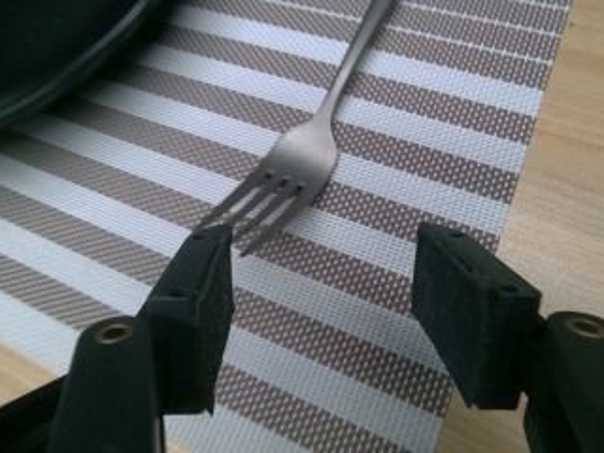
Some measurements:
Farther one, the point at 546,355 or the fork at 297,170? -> fork at 297,170
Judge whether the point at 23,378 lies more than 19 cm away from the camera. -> No
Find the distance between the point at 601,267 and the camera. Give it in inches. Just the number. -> 4.8
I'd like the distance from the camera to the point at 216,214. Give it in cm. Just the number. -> 14.2
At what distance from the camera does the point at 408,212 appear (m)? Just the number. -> 0.134
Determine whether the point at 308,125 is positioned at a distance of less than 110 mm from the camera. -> No
